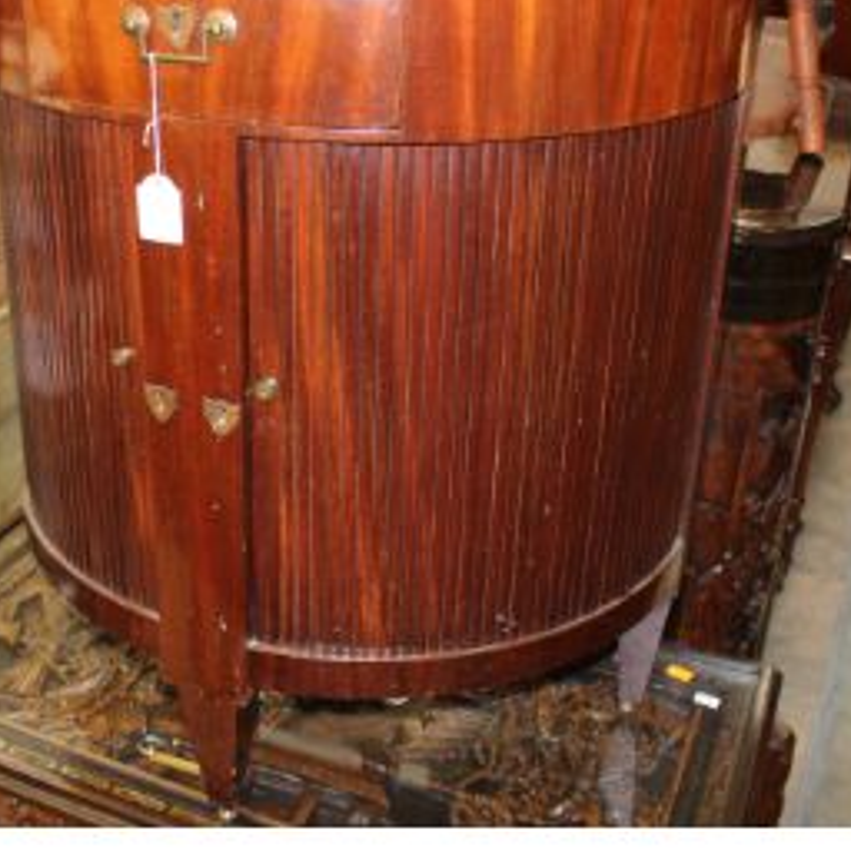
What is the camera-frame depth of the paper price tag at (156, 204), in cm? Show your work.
Edges: (157, 171), (161, 244)
Real span across the line of sight ≈ 4.7 cm
Span in pixels = √((161 - 157)² + (244 - 171)²) = 73 px
Focal length ≈ 1270 px
Distance from the camera = focal length · real span / span in pixels = 1270 · 4.7 / 73 = 81.8 cm
